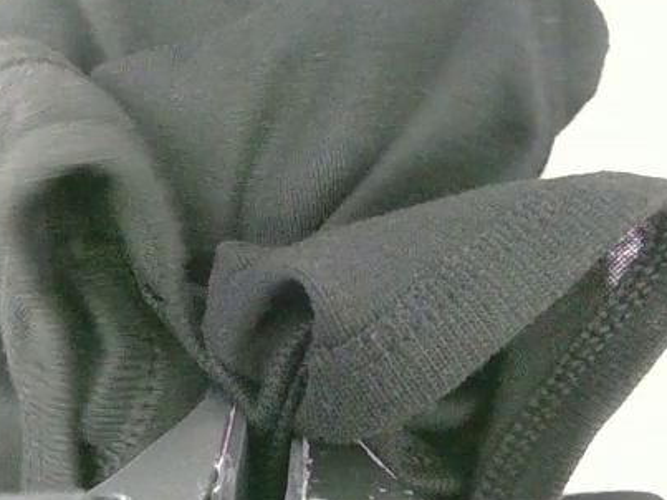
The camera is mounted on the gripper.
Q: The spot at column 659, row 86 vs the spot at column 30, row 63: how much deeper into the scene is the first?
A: about 0.035 meters
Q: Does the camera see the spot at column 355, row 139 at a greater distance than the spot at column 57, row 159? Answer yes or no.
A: yes
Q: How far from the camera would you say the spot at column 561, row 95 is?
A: about 0.166 meters
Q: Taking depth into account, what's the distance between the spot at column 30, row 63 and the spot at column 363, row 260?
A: about 0.092 meters
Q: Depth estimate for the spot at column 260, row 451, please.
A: about 0.092 meters
